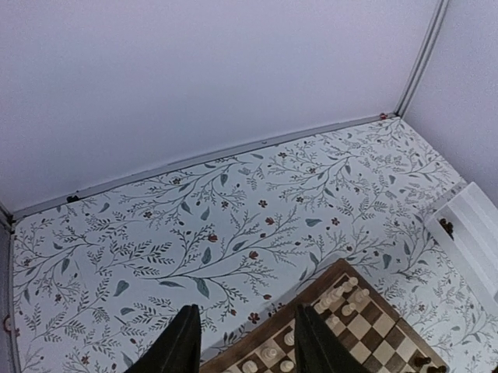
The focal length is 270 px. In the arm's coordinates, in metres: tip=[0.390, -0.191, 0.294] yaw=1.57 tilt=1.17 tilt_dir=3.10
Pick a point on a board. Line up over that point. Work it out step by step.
Board: pixel (374, 333)
Going straight down, the gripper lands at: (227, 358)
Error right in the picture ≈ 0.213 m
Error up in the picture ≈ 0.021 m
Picture right, in the arm's axes = (cos(yaw), sin(yaw)) = (cos(1.57), sin(1.57)) = (0.001, 1.000)
Picture up, in the arm's axes = (-sin(yaw), cos(yaw)) = (-1.000, 0.001)
Move = error right × picture right + error up × picture up = 0.213 × (0.001, 1.000) + 0.021 × (-1.000, 0.001) = (-0.021, 0.213) m
New position = tip + move = (0.390, -0.191) + (-0.021, 0.213) = (0.369, 0.022) m
Distance to move = √((-0.021)² + 0.213²) = 0.214 m
Lined up already (within 0.02 m)? 0.214 ≥ 0.02, so no
